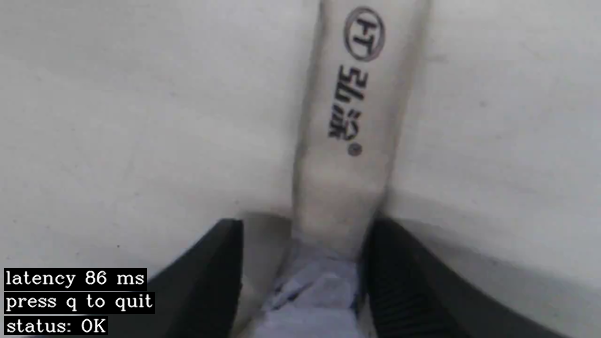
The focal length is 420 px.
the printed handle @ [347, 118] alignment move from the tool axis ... Right 0.4 in / up 1.6 in
